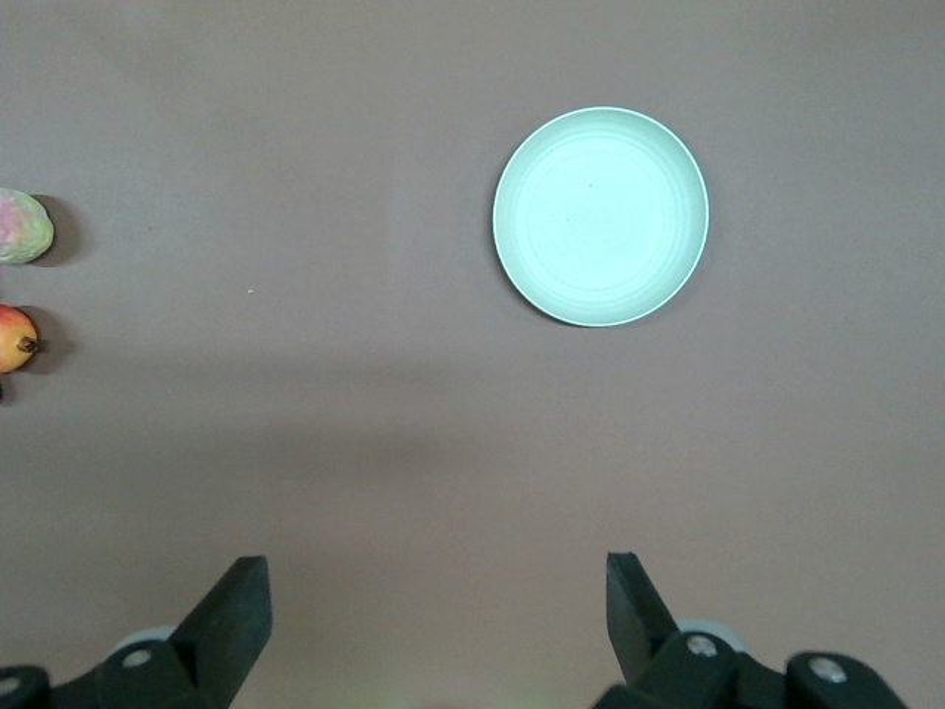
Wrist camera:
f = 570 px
[request] Along the viewing direction, how far away is the green plate in centimeters? Roughly is fine. Number only.
[reply] 61
[request] Width of the green plate please. I need it in centimeters. Roughly is fine. Number only.
[reply] 22
